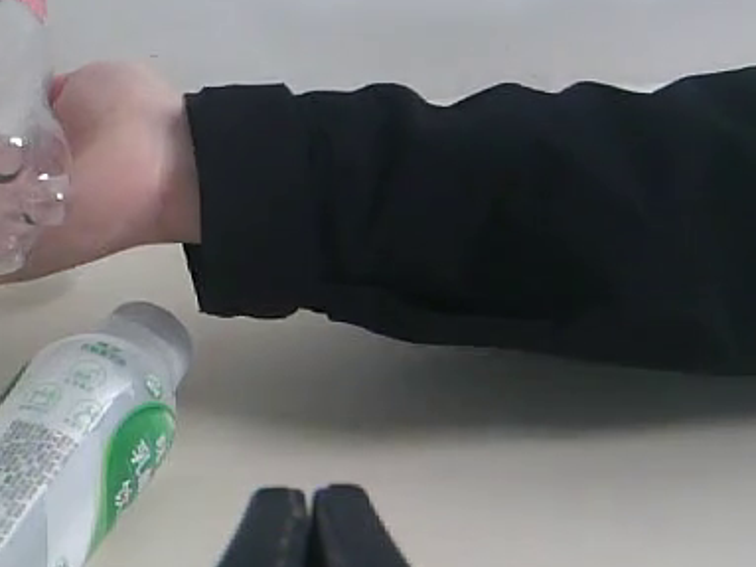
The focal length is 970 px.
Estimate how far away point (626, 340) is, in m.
0.340
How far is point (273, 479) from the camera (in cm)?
37.3
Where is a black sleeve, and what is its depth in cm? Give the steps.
Position in the image: (723, 222)
Opposite edges: (558, 93), (563, 354)
Size in pixels = sqrt((563 - 558)^2 + (354 - 93)^2) = 261 px
Real size: about 9.2 cm
Depth = focal length * real size / size in pixels = 970 * 9.2 / 261 = 34.2 cm
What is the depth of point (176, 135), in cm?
33.7
